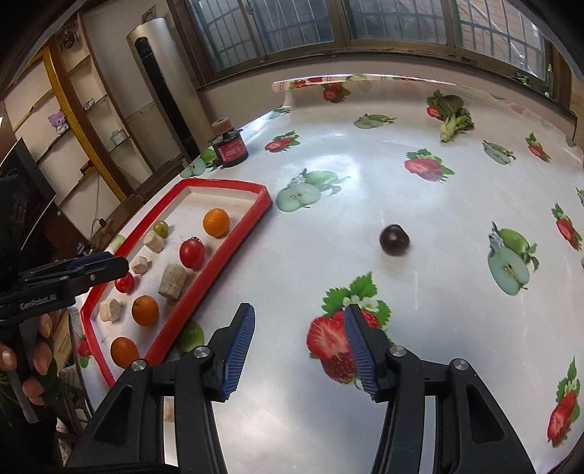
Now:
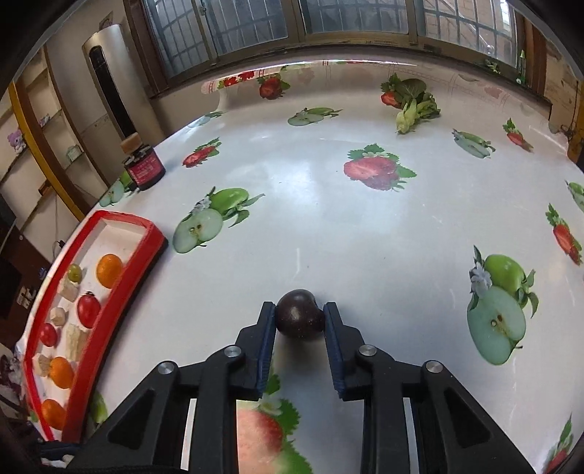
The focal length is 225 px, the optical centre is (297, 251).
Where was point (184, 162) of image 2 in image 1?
[267, 148]
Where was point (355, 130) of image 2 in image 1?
[409, 136]
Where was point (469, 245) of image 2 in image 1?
[489, 220]
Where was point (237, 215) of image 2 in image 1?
[332, 189]
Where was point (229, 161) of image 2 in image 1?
[311, 150]
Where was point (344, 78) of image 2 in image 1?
[396, 91]
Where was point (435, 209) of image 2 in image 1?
[467, 196]
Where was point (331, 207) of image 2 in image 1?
[399, 189]
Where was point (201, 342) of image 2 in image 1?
[315, 268]
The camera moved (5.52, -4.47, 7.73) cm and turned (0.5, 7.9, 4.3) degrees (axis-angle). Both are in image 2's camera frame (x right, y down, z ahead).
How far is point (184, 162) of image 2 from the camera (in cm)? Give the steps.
Match in image 1: (267, 148)
Lens distortion: too large to triangulate
Depth ≈ 31.6 cm
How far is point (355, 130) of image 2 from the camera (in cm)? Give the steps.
Match in image 1: (409, 136)
Lens distortion: too large to triangulate
Depth ≈ 27.5 cm
